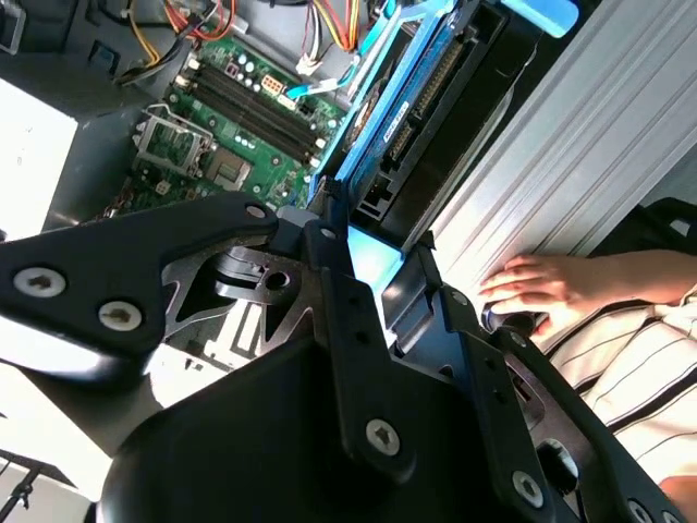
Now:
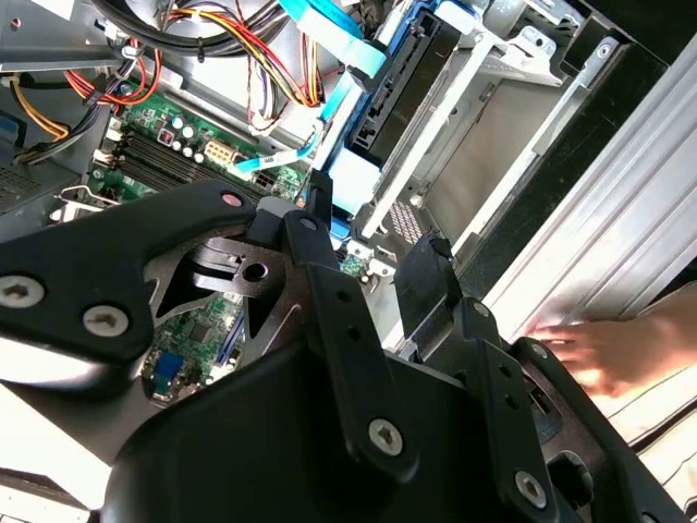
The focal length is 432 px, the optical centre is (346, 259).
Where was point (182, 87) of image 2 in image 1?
[247, 32]
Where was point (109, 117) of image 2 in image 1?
[188, 51]
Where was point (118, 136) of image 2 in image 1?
[196, 65]
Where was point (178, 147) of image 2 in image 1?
[241, 78]
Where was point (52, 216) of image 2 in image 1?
[138, 127]
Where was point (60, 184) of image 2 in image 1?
[146, 102]
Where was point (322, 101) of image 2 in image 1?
[356, 48]
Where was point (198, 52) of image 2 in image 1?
[270, 0]
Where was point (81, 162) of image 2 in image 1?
[160, 89]
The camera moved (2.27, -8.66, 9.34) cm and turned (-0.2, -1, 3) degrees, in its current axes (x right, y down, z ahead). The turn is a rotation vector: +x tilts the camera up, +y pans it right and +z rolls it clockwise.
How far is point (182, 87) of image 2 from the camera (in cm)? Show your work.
Same point in image 1: (247, 32)
Lens distortion: small
Without the rotation = (247, 32) rotated by (0.2, 1, -3) degrees = (243, 36)
Parallax in x = 243 - 182 = 61 px
Pixels from centre = 243 - 346 = -103 px
Depth = (focal length · move right - pixels from centre · move ahead) / parallax = (432 · 2.27 - (-103) · 9.34) / 61 = (980.64 - (-962.02)) / 61 = 1942.66 / 61 = 31.8 cm
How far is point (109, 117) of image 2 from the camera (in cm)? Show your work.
Same point in image 1: (188, 51)
Lens distortion: small
Without the rotation = (188, 51) rotated by (0.2, 1, -3) degrees = (186, 59)
Parallax in x = 186 - 109 = 77 px
Pixels from centre = 186 - 346 = -160 px
Depth = (focal length · move right - pixels from centre · move ahead) / parallax = (432 · 2.27 - (-160) · 9.34) / 77 = (980.64 - (-1494.4)) / 77 = 2475.04 / 77 = 32.1 cm
